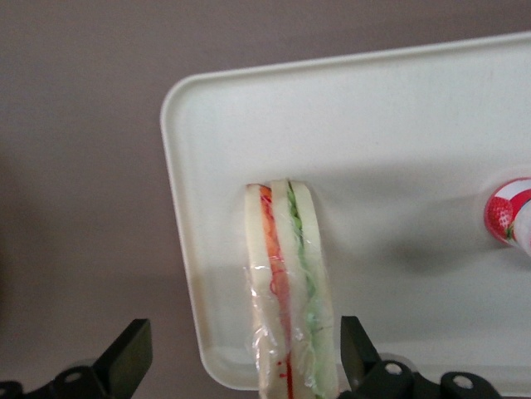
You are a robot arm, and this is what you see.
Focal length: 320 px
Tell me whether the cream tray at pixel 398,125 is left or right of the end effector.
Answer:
right
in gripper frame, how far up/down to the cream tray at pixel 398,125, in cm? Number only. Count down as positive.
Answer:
-9.6
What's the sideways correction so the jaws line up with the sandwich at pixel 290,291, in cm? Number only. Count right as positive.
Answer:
2.5
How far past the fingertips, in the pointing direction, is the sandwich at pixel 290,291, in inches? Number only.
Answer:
0.7
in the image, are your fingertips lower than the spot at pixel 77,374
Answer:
no
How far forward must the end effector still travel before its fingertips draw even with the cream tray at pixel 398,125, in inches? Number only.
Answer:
3.0
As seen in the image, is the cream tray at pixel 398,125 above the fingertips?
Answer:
yes
